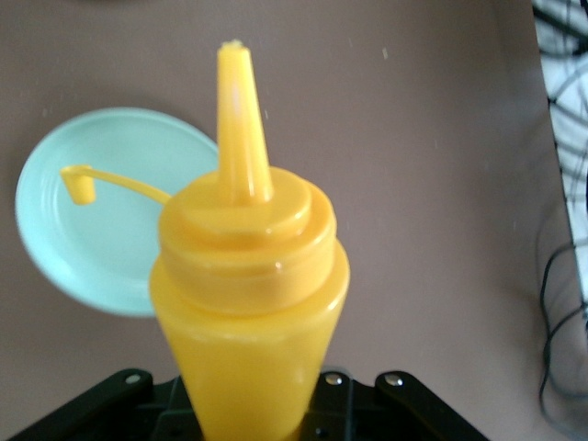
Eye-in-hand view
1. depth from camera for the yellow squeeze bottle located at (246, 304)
2.6 in
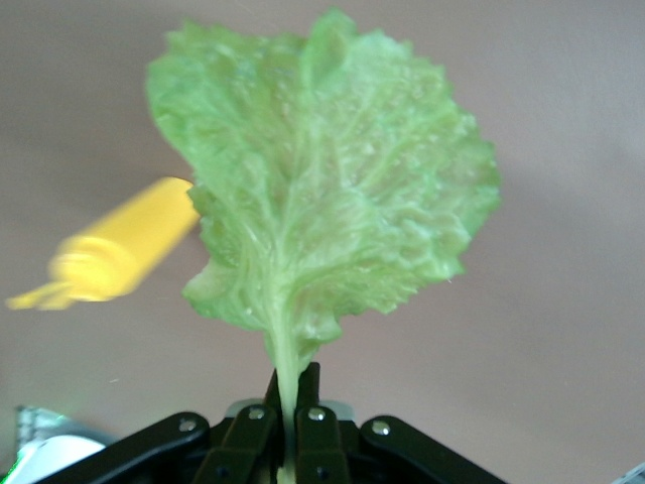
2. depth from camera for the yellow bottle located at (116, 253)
10.2 in
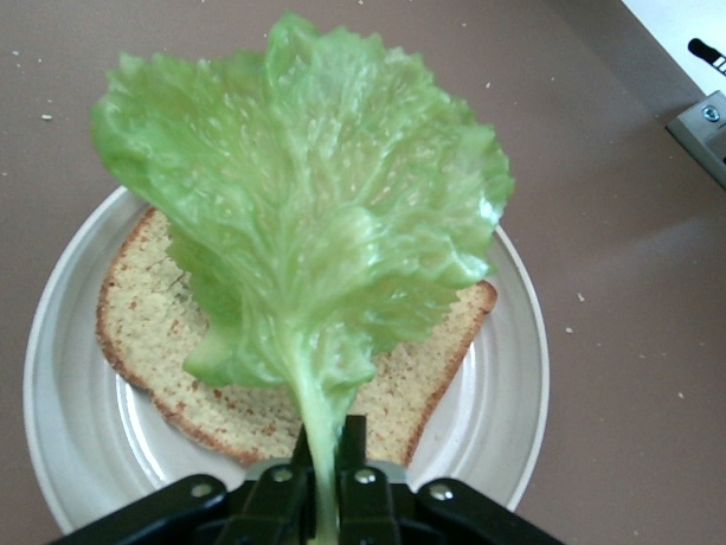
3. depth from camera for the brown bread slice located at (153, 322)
6.9 in
